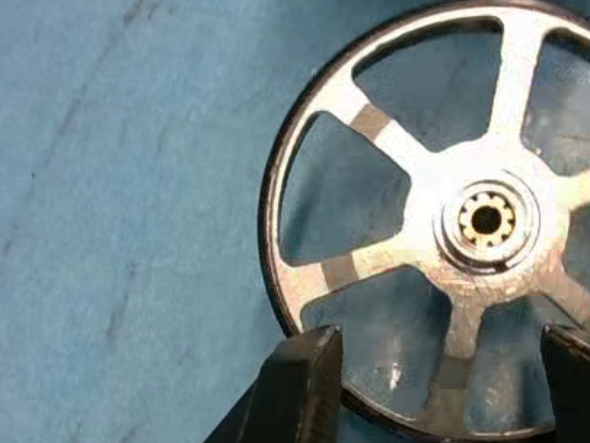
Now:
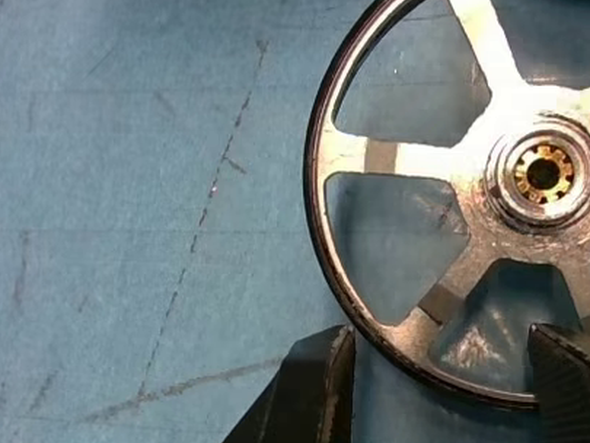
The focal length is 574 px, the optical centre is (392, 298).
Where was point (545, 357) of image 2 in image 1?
on the gripper
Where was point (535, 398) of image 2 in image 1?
on the gripper
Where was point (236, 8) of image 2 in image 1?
[401, 80]
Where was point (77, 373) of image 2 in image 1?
[166, 432]
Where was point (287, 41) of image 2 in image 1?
[451, 127]
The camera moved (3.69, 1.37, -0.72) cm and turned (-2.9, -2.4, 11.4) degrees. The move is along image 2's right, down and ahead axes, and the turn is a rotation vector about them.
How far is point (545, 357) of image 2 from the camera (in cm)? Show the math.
Match in image 1: it moves with the camera, so can't triangulate
Depth ≈ 10.4 cm
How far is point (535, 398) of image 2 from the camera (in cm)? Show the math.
Match in image 1: it moves with the camera, so can't triangulate
Depth ≈ 10.4 cm
